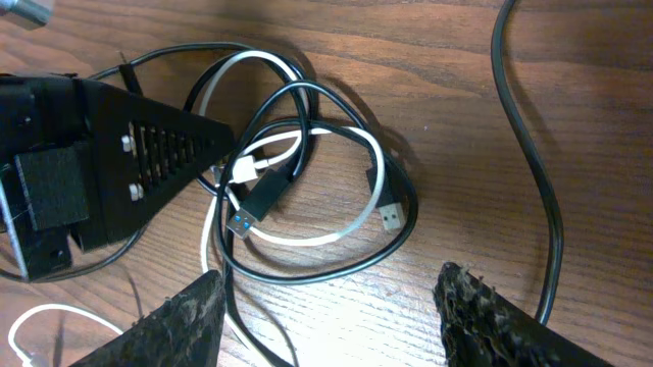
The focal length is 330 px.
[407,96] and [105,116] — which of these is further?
[407,96]

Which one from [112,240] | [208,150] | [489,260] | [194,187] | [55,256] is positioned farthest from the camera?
[194,187]

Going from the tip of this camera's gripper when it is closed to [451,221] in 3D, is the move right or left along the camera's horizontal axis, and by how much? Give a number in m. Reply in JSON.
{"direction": "right", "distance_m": 0.063}

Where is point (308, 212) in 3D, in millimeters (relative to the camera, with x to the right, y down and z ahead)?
(-8, 17, 186)

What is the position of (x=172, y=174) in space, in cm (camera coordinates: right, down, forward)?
(-7.2, -0.3, 15.8)

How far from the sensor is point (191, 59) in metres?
0.23

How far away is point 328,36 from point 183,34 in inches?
4.43

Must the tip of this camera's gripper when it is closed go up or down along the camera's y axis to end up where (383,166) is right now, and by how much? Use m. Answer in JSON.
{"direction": "up", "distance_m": 0.042}

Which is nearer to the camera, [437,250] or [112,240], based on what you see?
[112,240]

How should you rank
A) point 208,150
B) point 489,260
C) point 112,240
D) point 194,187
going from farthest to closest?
1. point 194,187
2. point 208,150
3. point 489,260
4. point 112,240

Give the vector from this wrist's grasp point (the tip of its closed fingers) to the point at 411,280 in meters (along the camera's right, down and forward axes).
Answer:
(0.044, 0.014, 0.068)

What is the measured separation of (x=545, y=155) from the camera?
152mm

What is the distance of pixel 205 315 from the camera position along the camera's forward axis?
0.08 m

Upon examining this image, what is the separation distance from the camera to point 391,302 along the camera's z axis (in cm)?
16.5

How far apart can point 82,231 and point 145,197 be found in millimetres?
28

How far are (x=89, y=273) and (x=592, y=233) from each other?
301 mm

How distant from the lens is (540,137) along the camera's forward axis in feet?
0.50

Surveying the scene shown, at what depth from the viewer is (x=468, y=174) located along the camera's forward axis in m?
0.16

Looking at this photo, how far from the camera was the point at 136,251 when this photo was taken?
0.22 metres

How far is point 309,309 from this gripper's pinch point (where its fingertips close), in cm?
9.0

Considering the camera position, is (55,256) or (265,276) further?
(265,276)

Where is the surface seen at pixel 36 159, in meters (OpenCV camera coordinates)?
(-0.090, -0.007, 0.103)

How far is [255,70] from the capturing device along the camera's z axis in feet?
0.69

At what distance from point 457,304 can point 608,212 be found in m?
0.11

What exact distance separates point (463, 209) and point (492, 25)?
0.10 metres

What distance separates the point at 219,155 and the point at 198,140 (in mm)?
17

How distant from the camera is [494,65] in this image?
6.39 inches
